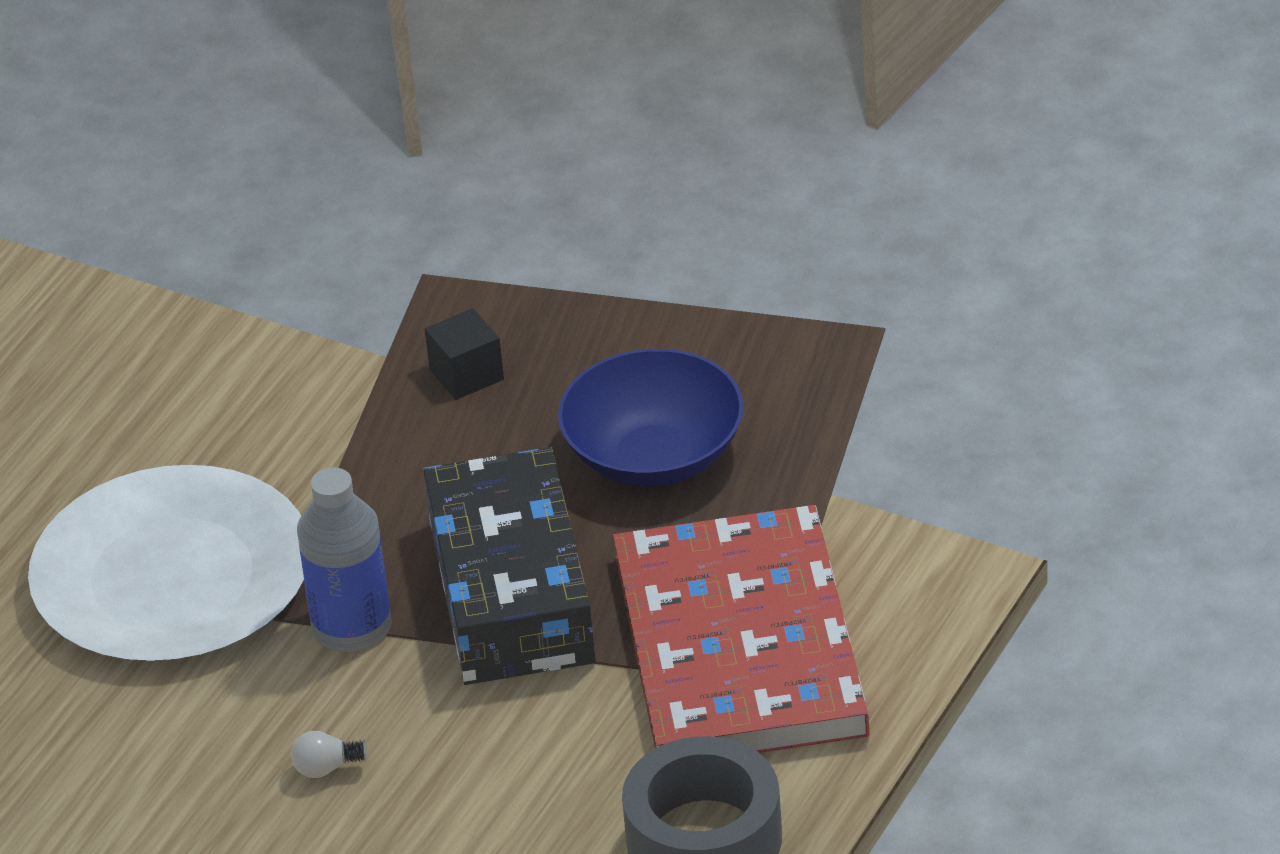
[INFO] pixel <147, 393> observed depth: 13.4 ft.
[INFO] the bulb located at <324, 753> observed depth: 12.3 ft.
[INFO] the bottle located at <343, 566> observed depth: 12.4 ft.
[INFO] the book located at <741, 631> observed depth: 12.5 ft.
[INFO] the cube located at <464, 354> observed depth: 13.2 ft.
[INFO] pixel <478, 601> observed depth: 12.5 ft.
